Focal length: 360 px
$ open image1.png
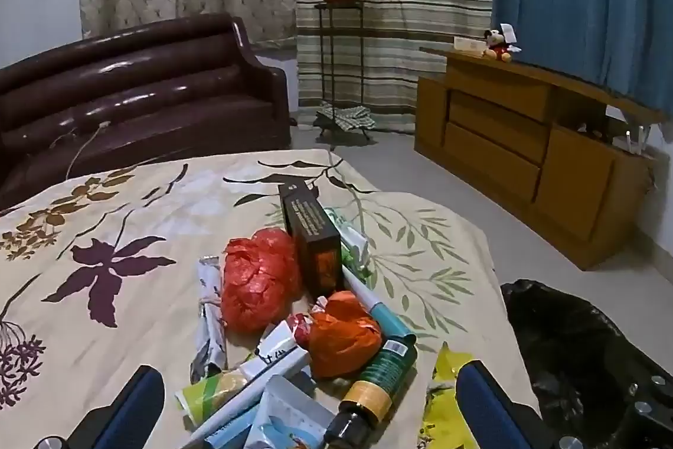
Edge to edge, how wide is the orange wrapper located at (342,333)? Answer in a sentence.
For the orange wrapper located at (342,333), the width is 1.6 in.
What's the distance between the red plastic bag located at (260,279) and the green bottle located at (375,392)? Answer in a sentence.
The Euclidean distance from the red plastic bag located at (260,279) to the green bottle located at (375,392) measures 3.8 in.
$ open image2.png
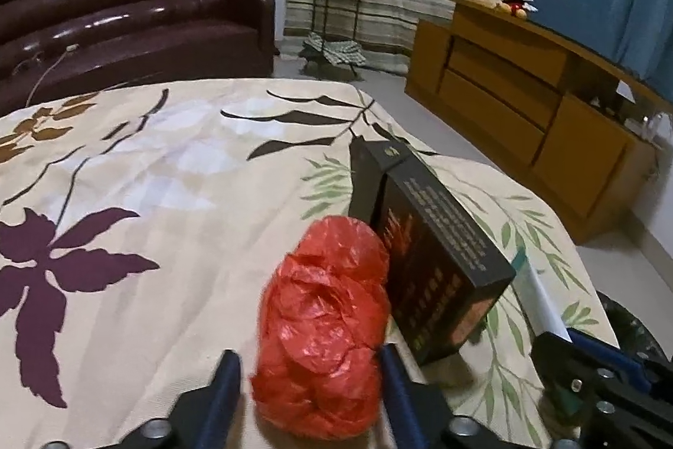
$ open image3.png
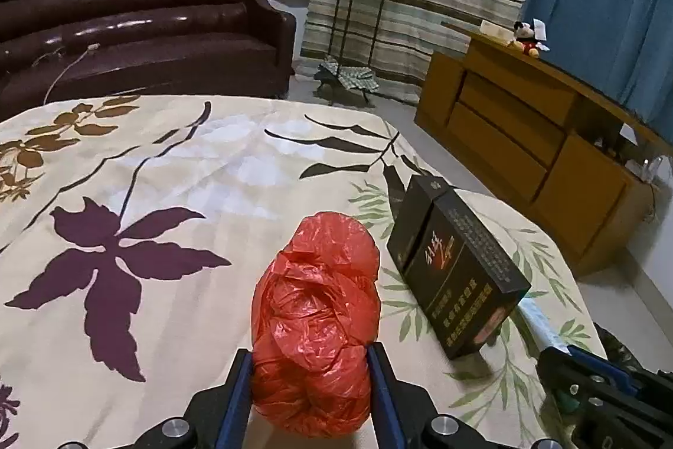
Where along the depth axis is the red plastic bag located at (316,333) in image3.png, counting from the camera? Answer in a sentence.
The distance from the camera to the red plastic bag located at (316,333) in image3.png is 4.2 in.
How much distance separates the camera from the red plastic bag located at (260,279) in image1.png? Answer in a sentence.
The camera is separated from the red plastic bag located at (260,279) in image1.png by 8.5 in.
